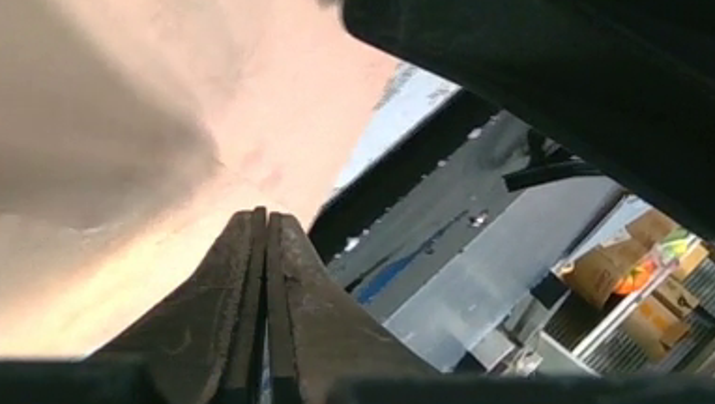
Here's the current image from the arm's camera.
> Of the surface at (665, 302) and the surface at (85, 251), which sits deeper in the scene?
The surface at (665, 302)
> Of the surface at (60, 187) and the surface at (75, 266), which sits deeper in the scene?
The surface at (75, 266)
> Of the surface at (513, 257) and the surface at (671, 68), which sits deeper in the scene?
The surface at (513, 257)
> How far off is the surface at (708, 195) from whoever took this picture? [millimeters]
139 mm
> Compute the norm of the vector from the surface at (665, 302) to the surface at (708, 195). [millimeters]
4007 mm
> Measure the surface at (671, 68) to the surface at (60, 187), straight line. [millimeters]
97 mm
